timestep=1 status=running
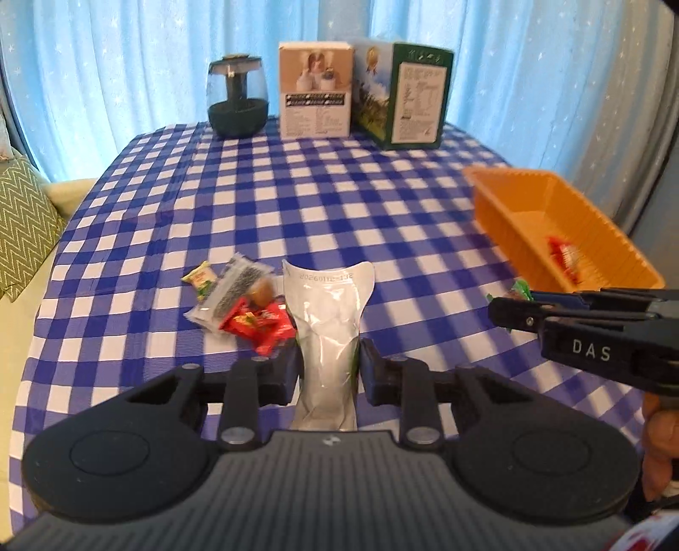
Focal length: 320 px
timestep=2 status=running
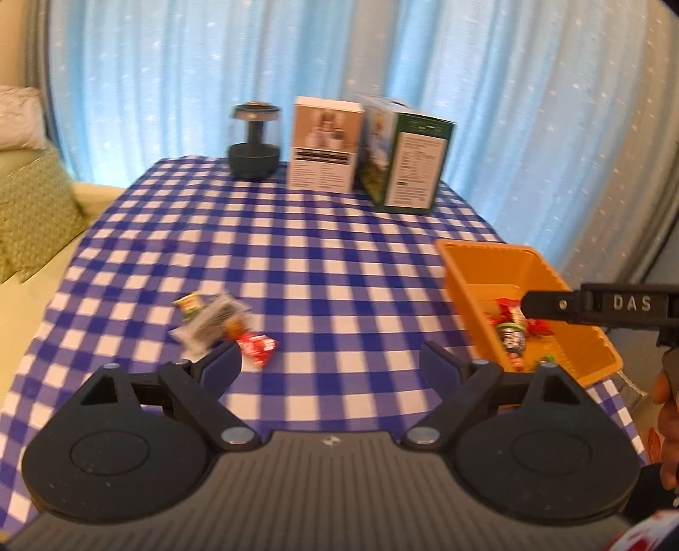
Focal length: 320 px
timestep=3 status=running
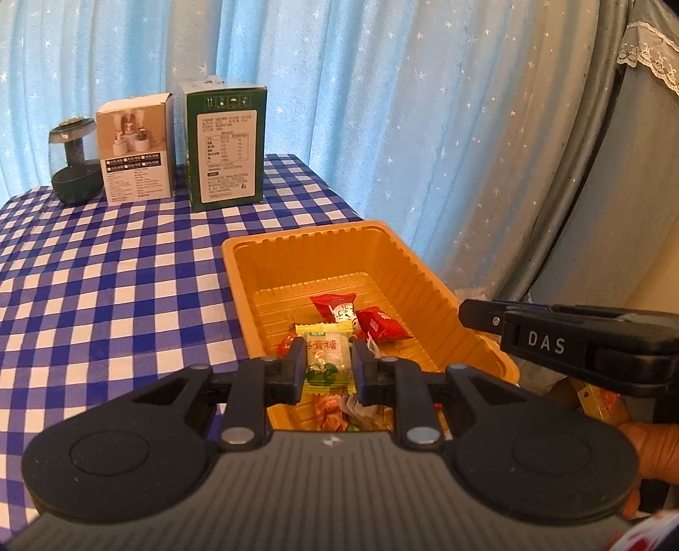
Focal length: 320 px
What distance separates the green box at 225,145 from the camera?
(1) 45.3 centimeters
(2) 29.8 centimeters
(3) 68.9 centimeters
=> (1) 45.3 centimeters
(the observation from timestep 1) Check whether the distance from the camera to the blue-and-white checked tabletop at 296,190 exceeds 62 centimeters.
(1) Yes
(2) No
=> (2) No
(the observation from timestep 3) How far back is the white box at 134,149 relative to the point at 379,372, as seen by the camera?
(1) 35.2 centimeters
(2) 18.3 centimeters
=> (1) 35.2 centimeters
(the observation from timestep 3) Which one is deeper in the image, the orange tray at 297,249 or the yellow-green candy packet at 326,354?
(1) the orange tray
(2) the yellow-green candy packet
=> (1) the orange tray
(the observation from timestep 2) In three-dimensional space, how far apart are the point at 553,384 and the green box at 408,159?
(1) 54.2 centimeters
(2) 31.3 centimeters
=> (1) 54.2 centimeters
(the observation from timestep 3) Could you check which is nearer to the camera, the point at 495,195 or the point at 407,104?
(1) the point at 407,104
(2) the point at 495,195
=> (1) the point at 407,104
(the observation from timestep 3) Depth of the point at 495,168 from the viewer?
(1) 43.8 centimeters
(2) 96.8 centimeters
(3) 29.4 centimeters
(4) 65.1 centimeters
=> (2) 96.8 centimeters
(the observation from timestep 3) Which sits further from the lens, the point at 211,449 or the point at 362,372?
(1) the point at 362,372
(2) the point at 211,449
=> (1) the point at 362,372
